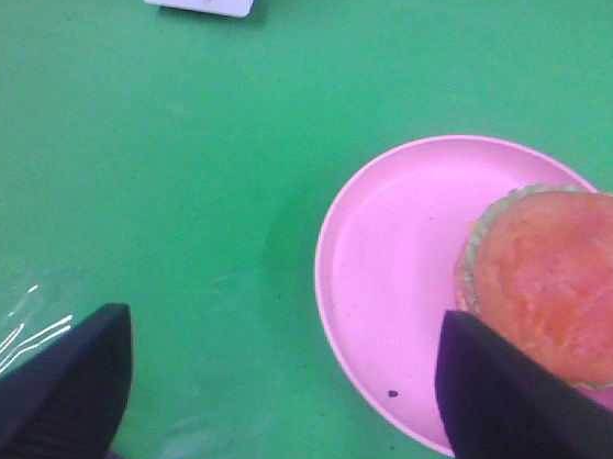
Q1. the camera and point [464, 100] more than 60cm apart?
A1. No

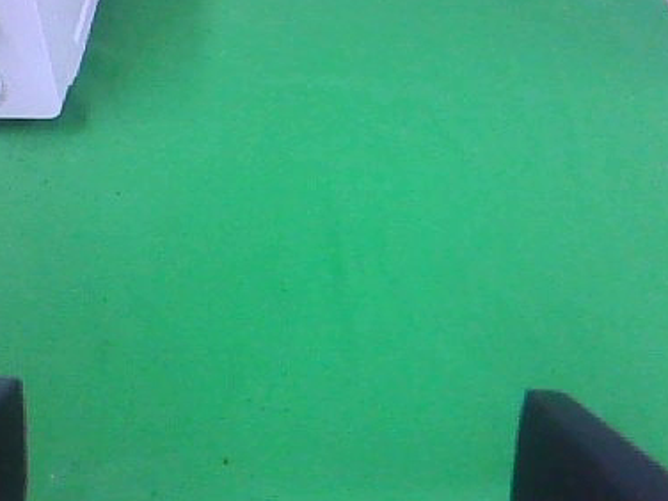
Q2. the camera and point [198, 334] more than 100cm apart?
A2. No

